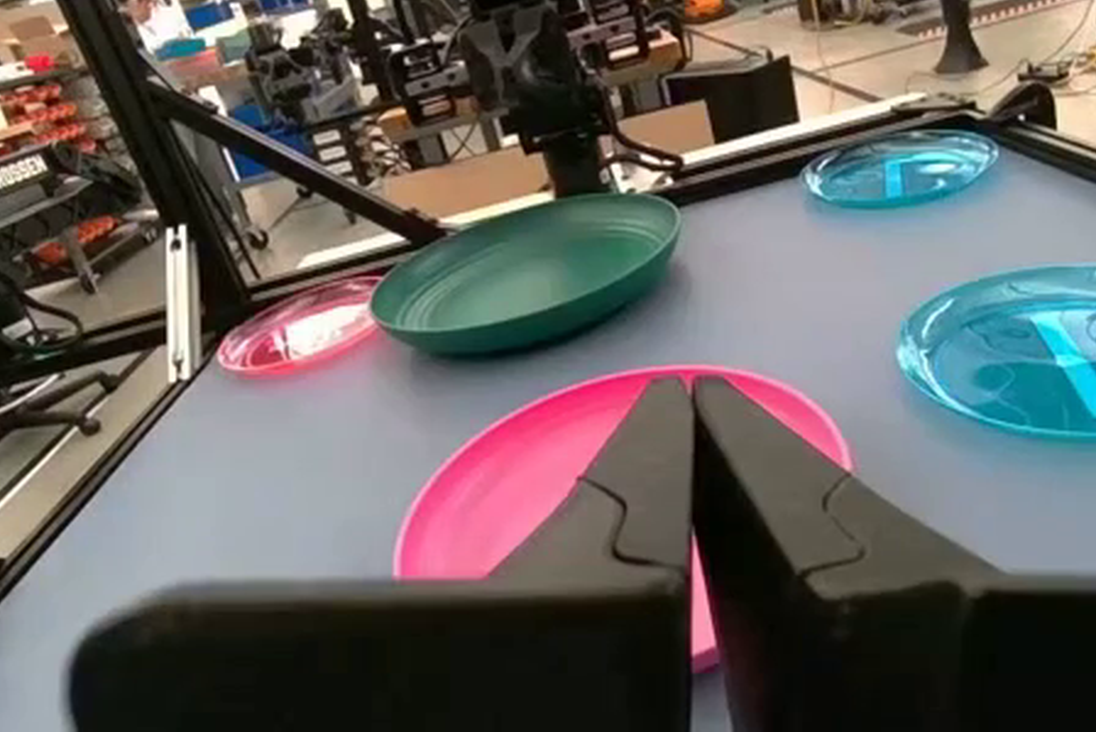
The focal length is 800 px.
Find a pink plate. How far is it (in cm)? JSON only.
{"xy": [500, 485], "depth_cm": 40.3}
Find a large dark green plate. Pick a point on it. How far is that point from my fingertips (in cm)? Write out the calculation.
Where the fingertips would meet: at (682, 427), depth ≈ 10.9 cm
Large dark green plate: at (534, 275), depth ≈ 67.4 cm
Ahead = object depth − fingertip depth = 67.4 − 10.9 = 56.5 cm
Right of the fingertips ≈ -7.1 cm
Down from the fingertips ≈ -3.3 cm
Total distance = √(ahead² + right² + down²) = √(56.5² + (-7.1)² + (-3.3)²) = 57.0 cm
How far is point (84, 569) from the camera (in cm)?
43.7
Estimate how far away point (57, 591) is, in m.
0.424
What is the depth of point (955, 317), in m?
0.439
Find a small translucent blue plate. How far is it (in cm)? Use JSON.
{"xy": [1087, 351], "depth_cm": 38.6}
